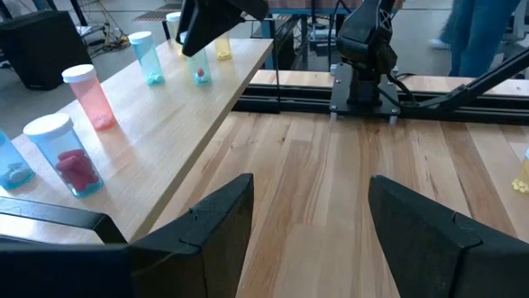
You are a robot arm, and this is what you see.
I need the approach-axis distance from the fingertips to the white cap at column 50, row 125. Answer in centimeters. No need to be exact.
9 cm
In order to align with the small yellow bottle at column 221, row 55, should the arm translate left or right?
left
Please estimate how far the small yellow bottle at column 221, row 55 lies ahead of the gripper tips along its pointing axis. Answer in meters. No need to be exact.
0.35 m
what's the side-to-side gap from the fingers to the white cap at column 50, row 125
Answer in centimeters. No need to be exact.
left by 17 cm
